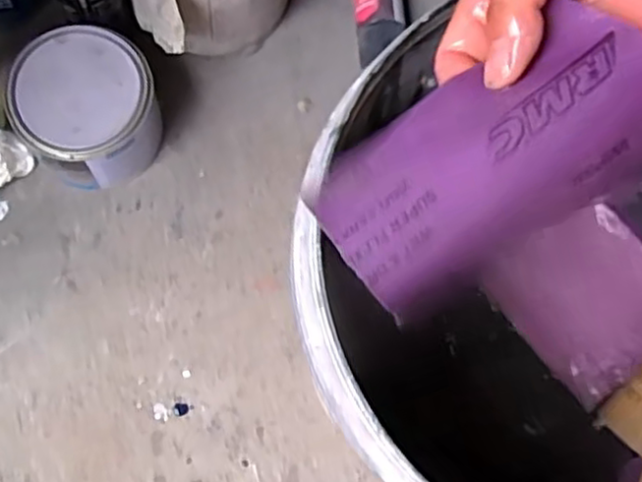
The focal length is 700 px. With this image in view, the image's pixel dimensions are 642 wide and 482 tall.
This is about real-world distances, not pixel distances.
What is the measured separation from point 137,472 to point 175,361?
110 millimetres

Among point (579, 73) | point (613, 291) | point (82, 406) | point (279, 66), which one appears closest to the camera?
point (579, 73)

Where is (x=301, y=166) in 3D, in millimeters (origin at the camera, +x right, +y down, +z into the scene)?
(-22, -78, 744)

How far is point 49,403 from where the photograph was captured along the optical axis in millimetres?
653

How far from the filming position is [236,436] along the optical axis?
0.661 meters

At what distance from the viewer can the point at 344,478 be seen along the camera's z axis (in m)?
0.660

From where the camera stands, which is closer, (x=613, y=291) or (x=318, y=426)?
(x=613, y=291)

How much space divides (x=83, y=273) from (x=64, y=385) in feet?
0.359

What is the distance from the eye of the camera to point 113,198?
706mm

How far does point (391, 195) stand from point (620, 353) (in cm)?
30.6

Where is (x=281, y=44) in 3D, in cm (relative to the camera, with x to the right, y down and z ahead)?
(-4.3, -21.2, 76.6)

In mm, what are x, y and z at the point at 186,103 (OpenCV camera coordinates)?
(-143, -145, 740)

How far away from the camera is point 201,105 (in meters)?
0.743

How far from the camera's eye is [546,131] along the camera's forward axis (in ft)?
0.912

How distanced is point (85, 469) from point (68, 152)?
0.297 metres

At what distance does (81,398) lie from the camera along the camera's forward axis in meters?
0.658

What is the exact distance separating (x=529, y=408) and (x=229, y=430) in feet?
0.957

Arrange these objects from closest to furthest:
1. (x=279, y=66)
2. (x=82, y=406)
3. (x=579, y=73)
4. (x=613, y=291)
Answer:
(x=579, y=73) → (x=613, y=291) → (x=82, y=406) → (x=279, y=66)

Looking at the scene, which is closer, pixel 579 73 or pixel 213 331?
pixel 579 73

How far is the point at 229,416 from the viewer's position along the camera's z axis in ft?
2.183

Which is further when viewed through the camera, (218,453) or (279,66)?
(279,66)

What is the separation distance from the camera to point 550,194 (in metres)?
0.293

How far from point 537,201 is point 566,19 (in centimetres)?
7.4
